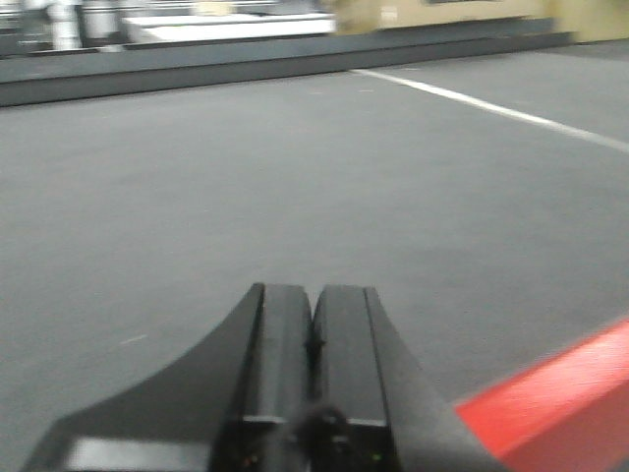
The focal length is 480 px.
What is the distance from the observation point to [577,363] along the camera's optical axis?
274 millimetres

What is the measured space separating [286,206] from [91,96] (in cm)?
68.0

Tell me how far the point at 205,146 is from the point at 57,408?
1.567 feet

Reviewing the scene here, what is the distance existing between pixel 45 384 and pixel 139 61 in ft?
2.810

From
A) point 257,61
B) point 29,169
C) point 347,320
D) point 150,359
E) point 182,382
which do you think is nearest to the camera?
point 182,382

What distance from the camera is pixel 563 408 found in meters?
0.244

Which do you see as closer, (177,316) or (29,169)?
(177,316)

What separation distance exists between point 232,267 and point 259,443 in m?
0.329

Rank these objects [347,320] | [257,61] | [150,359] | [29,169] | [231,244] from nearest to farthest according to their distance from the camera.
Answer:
1. [347,320]
2. [150,359]
3. [231,244]
4. [29,169]
5. [257,61]

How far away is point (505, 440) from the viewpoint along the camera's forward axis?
228 mm

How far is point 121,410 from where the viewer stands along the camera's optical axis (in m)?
0.068

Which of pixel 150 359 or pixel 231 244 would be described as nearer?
pixel 150 359

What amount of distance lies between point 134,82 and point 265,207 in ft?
2.134

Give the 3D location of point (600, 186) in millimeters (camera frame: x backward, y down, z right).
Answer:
(-523, -30, 317)

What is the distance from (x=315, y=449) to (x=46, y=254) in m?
0.429

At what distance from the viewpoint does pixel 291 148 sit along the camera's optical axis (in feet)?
2.207

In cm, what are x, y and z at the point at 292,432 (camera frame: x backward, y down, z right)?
(-7.6, 3.4, -0.2)

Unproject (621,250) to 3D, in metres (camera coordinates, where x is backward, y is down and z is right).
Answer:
(-0.405, 0.030, 0.264)

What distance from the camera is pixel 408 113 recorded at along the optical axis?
0.815m

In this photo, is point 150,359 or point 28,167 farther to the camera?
point 28,167

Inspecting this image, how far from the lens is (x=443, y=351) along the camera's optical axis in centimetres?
30.0

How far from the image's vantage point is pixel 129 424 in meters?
0.064

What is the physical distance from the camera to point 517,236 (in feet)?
1.419
